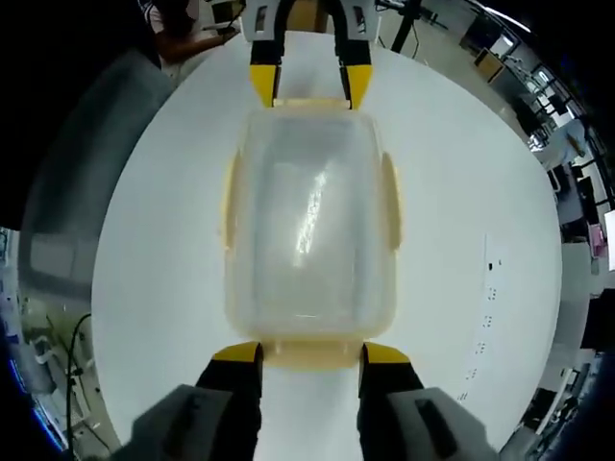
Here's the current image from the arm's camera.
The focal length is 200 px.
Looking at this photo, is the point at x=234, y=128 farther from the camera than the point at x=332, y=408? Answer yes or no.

yes

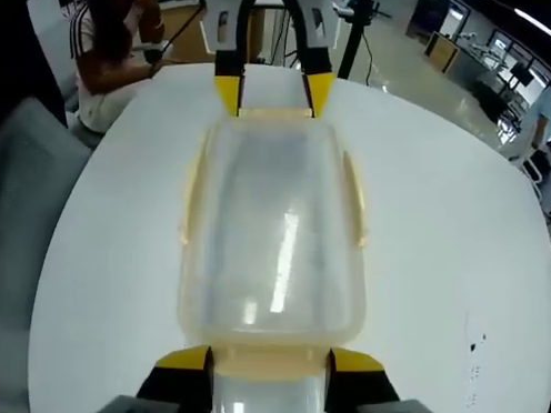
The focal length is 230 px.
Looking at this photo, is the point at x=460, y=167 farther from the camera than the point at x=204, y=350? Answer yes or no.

yes

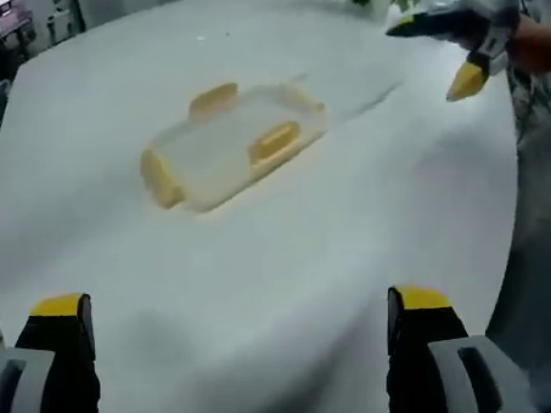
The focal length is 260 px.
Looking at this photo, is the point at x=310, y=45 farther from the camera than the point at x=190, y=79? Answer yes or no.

yes

